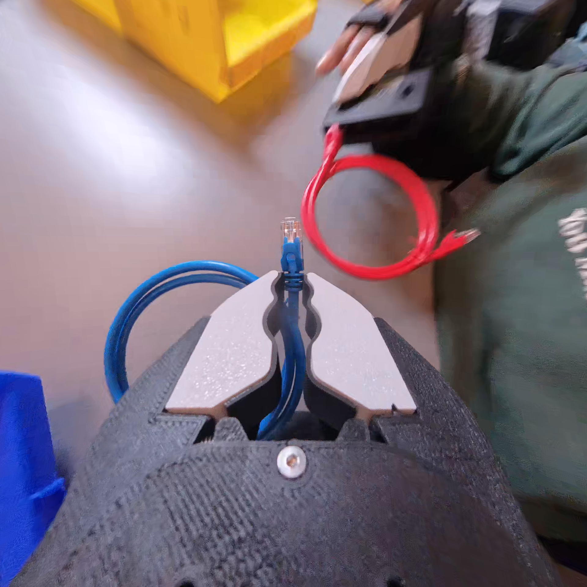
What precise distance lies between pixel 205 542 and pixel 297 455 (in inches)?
0.80

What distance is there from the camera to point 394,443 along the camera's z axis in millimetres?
56

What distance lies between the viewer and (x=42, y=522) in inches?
4.83

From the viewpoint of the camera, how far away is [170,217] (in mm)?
239

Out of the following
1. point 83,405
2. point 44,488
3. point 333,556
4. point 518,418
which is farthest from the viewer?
point 518,418

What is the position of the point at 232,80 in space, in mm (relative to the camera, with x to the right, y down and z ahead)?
(-67, -233, 269)

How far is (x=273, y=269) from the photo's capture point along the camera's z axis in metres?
0.254

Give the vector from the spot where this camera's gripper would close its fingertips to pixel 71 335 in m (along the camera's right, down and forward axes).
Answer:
(-0.168, 0.041, 0.043)

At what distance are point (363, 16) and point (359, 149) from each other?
14.3 centimetres

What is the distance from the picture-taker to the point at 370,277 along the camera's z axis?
0.198m

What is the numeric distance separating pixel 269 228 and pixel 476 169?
378 millimetres

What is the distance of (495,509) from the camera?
0.154 ft

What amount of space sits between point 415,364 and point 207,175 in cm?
27.6

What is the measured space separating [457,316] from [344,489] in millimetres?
297

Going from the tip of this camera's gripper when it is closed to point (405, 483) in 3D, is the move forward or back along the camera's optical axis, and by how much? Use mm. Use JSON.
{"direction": "back", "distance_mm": 97}

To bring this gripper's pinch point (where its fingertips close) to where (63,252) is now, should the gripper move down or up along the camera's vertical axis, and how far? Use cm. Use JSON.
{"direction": "up", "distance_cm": 2.4}

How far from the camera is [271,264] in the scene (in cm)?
25.5

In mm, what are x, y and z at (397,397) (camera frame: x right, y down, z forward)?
(28, 28, 67)

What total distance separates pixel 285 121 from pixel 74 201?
258 millimetres

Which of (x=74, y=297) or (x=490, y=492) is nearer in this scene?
(x=490, y=492)

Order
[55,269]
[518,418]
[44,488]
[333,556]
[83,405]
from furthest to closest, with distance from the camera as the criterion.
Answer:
[518,418] > [55,269] > [83,405] > [44,488] > [333,556]

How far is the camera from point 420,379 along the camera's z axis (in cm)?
7.2

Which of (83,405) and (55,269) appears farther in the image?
(55,269)

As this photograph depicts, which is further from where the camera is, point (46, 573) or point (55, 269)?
point (55, 269)

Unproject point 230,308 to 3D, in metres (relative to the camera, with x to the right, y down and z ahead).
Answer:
(-0.025, 0.006, 0.099)

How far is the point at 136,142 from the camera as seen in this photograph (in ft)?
0.833

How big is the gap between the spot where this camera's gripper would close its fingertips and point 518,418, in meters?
0.244
